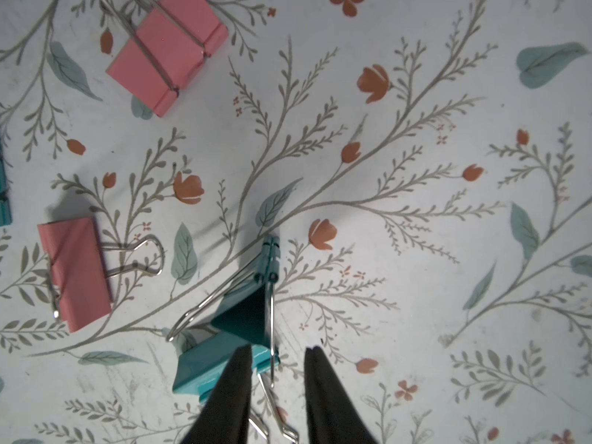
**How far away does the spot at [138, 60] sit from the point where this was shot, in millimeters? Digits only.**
102

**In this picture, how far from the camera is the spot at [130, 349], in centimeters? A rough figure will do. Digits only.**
14

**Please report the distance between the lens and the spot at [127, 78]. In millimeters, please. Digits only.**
104

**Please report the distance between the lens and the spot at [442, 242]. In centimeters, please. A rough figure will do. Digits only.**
14

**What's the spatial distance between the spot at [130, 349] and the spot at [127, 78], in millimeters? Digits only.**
134

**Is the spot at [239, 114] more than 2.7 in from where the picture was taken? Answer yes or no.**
Yes.

